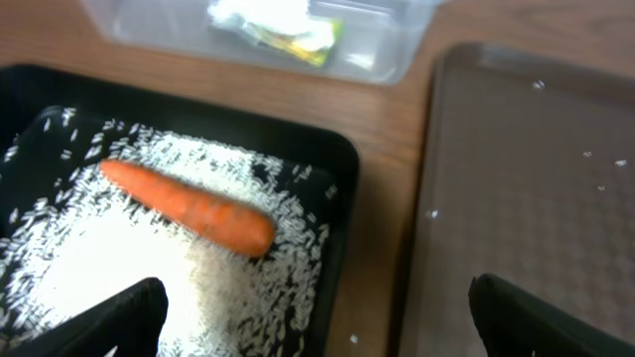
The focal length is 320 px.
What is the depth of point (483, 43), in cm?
33.2
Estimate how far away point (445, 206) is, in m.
0.249
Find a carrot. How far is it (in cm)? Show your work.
Location: (223, 219)
Opposite edges: (177, 222), (193, 187)
Span in pixels = √((193 − 177)² + (222 − 187)²) = 38 px
True span ≈ 2.4 cm
Distance = focal length × true span / span in pixels = 320 × 2.4 / 38 = 20.2 cm
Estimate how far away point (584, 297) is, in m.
0.223
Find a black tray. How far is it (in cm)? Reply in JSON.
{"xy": [36, 87], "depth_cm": 24.7}
